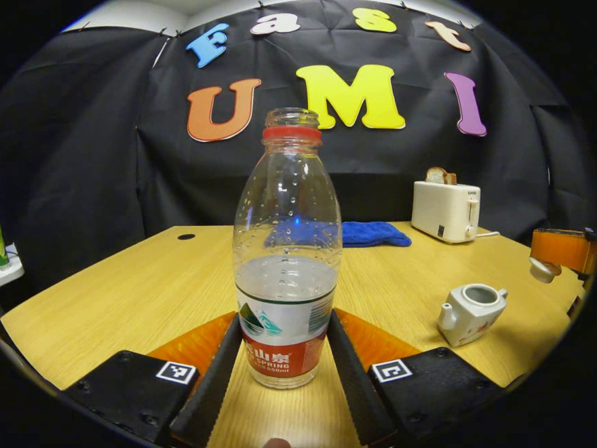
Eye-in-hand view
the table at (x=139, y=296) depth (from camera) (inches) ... 9
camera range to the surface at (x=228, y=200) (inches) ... 26
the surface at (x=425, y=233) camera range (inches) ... 20
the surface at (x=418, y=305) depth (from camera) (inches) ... 9
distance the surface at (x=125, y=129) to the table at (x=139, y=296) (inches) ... 30
